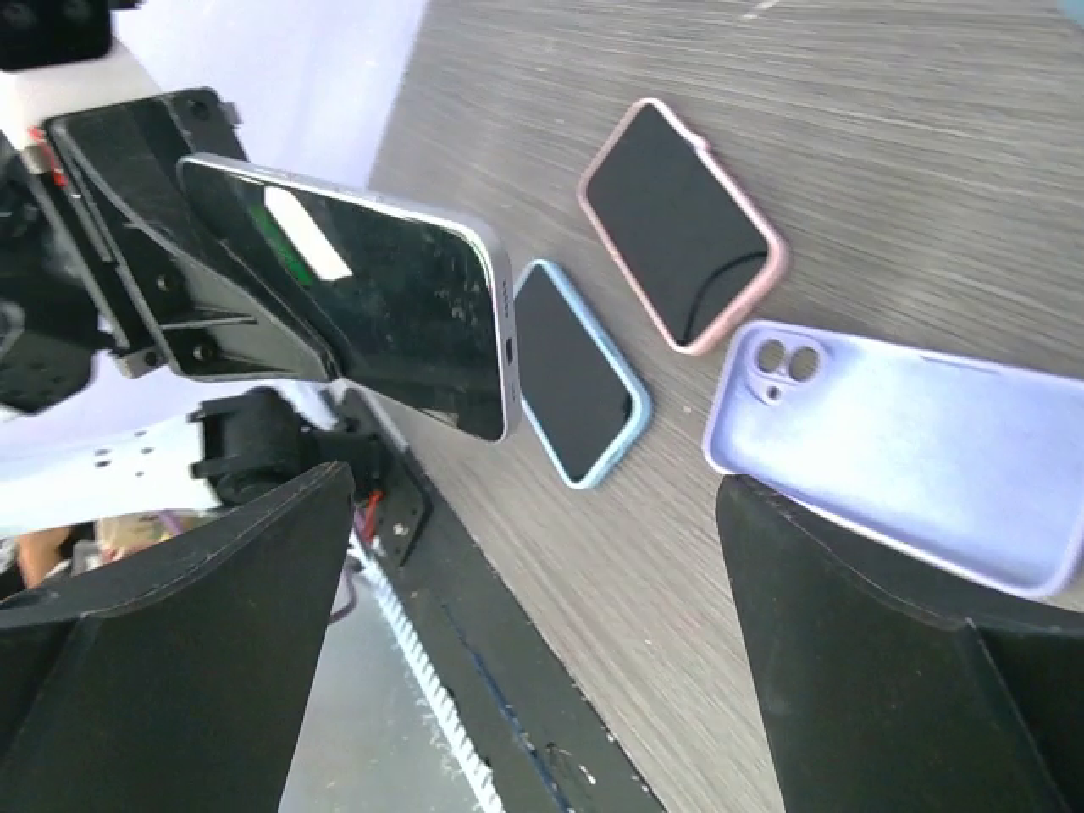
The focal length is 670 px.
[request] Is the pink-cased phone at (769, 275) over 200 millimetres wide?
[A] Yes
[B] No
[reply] B
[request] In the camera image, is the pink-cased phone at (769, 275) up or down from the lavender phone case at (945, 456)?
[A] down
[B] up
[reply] B
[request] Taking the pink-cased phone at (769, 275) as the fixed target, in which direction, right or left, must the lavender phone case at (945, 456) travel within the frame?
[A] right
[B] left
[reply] B
